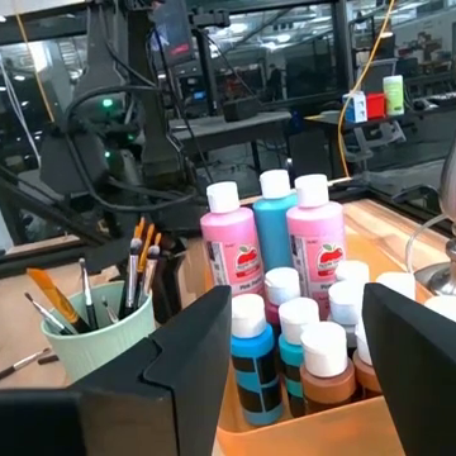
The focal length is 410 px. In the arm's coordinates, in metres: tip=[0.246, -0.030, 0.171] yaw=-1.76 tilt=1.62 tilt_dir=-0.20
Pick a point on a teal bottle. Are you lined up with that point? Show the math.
Teal bottle: at (278, 200)
Going straight down, the gripper lands: below the picture
Offset right in the picture ≈ -0.005 m
Offset up in the picture ≈ 0.278 m
Picture right, in the arm's axes = (cos(yaw), sin(yaw)) = (cos(-1.76), sin(-1.76)) = (-0.188, -0.982)
Picture up, in the arm's axes = (-sin(yaw), cos(yaw)) = (0.982, -0.188)
Move = offset right * picture right + offset up * picture up = -0.005 * (-0.188, -0.982) + 0.278 * (0.982, -0.188) = (0.274, -0.047) m
New position = tip + move = (0.246, -0.030) + (0.274, -0.047) = (0.520, -0.077) m
Distance to move = sqrt(0.274^2 + (-0.047)^2) = 0.278 m
Lined up (within 0.02 m)? 0.278 >= 0.02, so no
